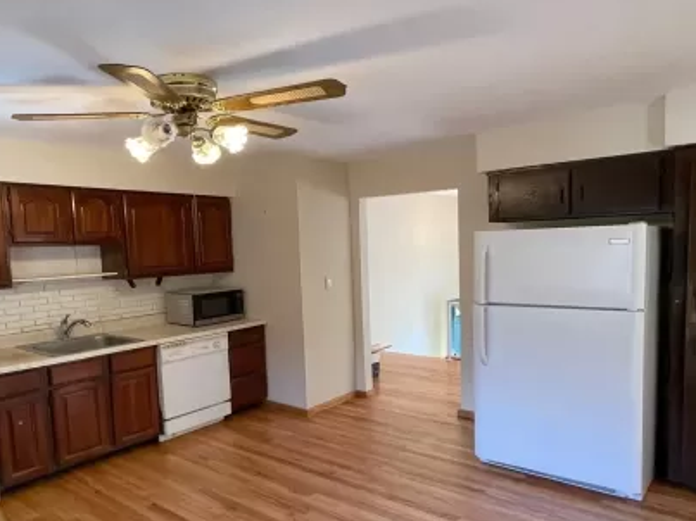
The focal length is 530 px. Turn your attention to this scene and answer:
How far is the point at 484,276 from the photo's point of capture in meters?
3.59

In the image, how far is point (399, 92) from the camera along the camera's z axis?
2.77m

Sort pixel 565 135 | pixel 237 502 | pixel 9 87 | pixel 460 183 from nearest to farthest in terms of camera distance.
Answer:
pixel 9 87
pixel 237 502
pixel 565 135
pixel 460 183

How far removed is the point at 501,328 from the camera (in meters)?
3.54

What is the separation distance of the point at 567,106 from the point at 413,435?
2.49 metres

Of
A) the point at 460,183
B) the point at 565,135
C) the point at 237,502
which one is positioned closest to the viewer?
the point at 237,502

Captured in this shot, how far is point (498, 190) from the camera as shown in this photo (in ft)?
13.1

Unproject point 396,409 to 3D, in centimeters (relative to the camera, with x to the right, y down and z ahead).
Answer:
(38, 133, 480)

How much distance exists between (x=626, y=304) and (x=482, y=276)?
77 cm

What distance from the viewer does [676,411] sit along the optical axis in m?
3.42

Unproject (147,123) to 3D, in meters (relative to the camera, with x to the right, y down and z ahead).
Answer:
(-0.83, -0.56, 2.06)

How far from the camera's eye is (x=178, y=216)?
4356 millimetres

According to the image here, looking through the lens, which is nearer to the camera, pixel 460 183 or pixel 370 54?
pixel 370 54

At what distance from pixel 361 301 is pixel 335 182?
1157 millimetres

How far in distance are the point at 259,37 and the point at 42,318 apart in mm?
2947

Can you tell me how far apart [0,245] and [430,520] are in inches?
123

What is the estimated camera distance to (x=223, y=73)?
7.32 feet

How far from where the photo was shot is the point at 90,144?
11.4 feet

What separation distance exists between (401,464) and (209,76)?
276 centimetres

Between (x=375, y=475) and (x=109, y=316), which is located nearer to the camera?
(x=375, y=475)

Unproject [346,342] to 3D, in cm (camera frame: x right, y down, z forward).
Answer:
(-6, 79, 511)

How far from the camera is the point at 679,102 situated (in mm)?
3201

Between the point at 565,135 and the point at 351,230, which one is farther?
the point at 351,230
